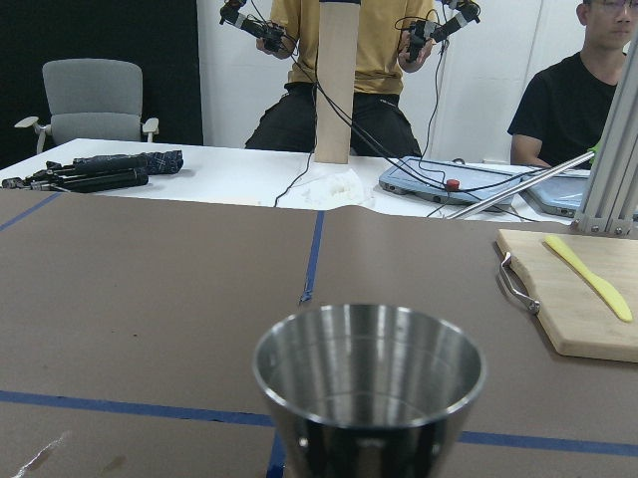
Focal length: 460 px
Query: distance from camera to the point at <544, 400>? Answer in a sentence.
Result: Measured from the camera, the point at <544, 400> is 35.9 centimeters away.
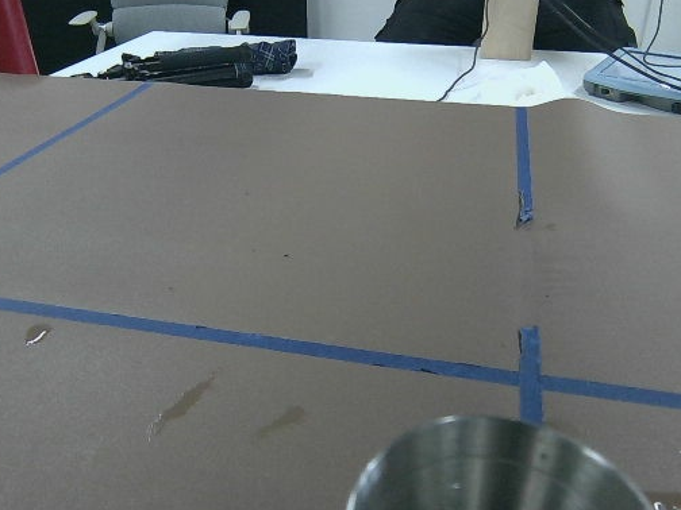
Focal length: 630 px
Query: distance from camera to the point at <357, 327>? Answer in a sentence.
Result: Measured from the camera, the point at <357, 327> is 32.5 centimeters away.
